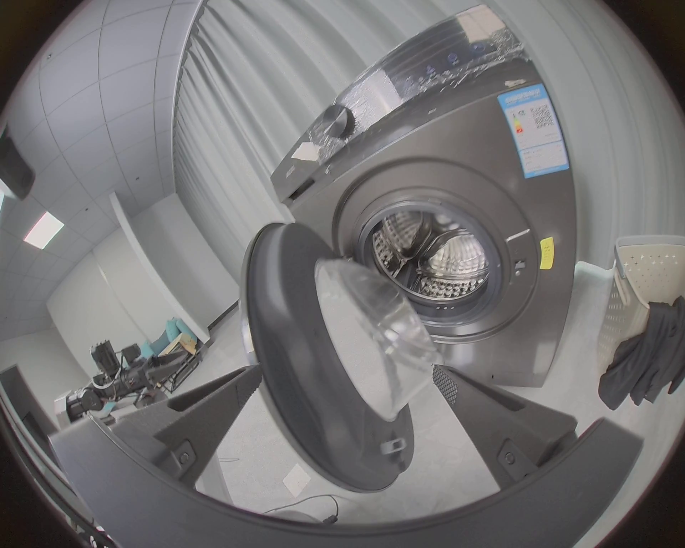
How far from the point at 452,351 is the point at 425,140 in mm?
509

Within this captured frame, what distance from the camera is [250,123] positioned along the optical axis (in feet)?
3.159

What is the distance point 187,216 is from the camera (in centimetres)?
267.2

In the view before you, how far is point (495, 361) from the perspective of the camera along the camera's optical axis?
0.370m

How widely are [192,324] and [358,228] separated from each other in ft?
9.406

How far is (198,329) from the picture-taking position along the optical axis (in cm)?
217.6

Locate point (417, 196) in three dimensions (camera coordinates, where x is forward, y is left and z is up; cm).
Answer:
(28.4, -12.5, 13.0)

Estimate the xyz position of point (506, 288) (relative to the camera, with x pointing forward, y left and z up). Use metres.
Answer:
(0.269, -0.298, -0.026)

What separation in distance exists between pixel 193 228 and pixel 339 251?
3.606 m

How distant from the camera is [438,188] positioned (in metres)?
0.255

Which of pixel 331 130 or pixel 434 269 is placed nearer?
pixel 331 130

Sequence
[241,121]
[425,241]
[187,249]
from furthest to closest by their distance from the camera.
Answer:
[187,249]
[241,121]
[425,241]

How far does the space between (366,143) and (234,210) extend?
1.980m

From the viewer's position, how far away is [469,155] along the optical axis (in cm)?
19.3

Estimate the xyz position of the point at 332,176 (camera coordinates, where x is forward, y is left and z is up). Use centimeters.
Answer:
(34.7, 2.1, 19.5)

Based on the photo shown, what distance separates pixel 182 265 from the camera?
8.490 ft

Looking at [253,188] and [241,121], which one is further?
[253,188]

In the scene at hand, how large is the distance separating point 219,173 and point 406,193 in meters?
1.997

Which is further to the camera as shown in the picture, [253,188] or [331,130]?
[253,188]

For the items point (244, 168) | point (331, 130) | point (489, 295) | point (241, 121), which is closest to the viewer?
point (331, 130)

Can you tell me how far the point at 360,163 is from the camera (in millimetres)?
295

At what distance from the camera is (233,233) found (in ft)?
6.925

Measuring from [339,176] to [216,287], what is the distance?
11.618ft
